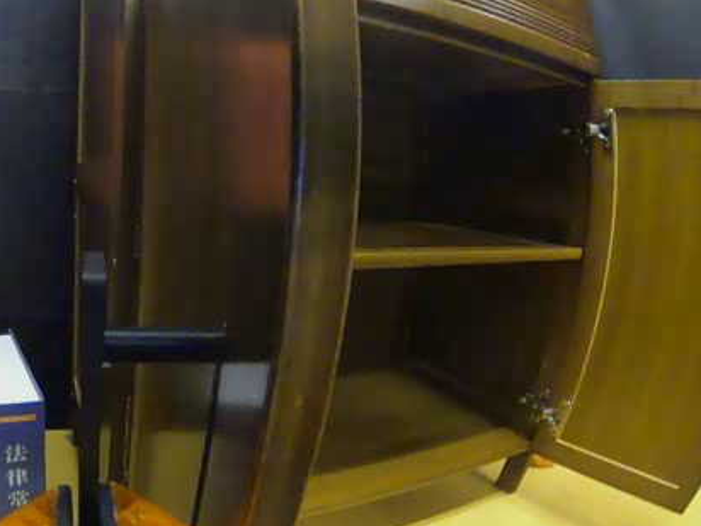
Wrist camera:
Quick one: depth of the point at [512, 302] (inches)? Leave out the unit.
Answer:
28.5
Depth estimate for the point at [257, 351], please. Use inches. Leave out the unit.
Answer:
5.2
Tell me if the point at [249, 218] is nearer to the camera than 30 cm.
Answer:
yep
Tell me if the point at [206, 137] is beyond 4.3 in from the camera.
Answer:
yep
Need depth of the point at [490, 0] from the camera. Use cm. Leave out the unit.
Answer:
45.6
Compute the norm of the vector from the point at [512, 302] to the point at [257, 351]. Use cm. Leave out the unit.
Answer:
64.2
